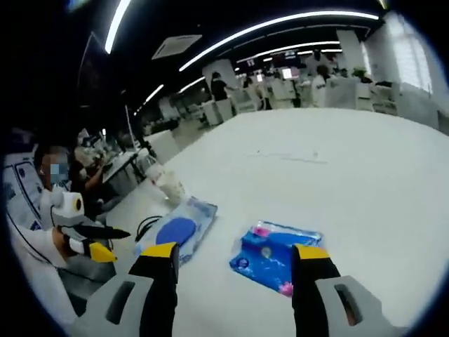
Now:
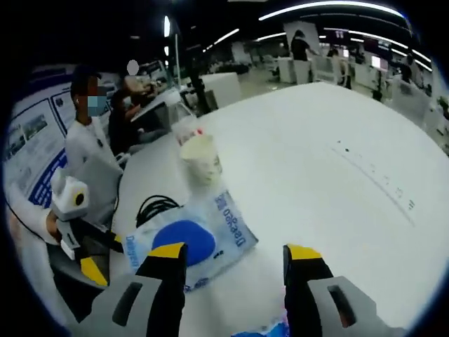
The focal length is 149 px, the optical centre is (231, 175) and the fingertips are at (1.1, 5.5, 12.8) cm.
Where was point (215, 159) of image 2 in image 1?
[179, 183]
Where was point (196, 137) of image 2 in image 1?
[163, 175]
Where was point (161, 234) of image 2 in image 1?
[160, 233]
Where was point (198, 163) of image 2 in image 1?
[170, 186]
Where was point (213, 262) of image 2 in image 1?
[197, 234]
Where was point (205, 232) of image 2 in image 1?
[189, 219]
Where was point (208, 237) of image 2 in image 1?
[191, 221]
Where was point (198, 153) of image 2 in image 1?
[168, 180]
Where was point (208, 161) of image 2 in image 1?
[175, 184]
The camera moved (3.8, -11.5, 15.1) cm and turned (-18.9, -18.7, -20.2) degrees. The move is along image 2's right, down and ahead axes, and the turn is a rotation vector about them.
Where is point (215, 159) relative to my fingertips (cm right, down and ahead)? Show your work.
In image 1: (179, 183)
Lens distortion: small
Corrected for the turn = (179, 183) rotated by (18.9, 18.7, 20.2) degrees = (237, 124)
Shift in y = 124 - 159 = -35 px
Pixels from centre = 124 - 175 = -51 px
Depth = (focal length * move down - pixels from centre * move ahead) / shift = (149 * (-11.5) - (-51) * 15.1) / (-35) = (-1713.5 - (-770.1)) / (-35) = -943.4 / (-35) = 27.0 cm
Right of the camera = (x - centre x) * depth / focal length = (215 - 231) * 27.0 / 149 = -2.9 cm
Down from the camera = (y - centre y) * depth / focal length = (159 - 175) * 27.0 / 149 = -2.9 cm
From the fingertips = (right, down, depth) - fingertips = (-2.9, -2.9, 27.0) - (1.1, 5.5, 12.8) = (-4.0, -8.4, 14.2) cm
Between the fingers? no
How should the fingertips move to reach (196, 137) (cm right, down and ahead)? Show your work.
In image 1: (163, 175)
Lens distortion: too large to triangulate
Estimated depth ≈ 28.3 cm
Right of the camera ≈ -6.8 cm
Down from the camera ≈ -7.5 cm
From the fingertips = (right, down, depth) - fingertips = (-6.8, -7.5, 28.3) - (1.1, 5.5, 12.8) = (-7.9, -13.0, 15.5) cm
Between the fingers? no
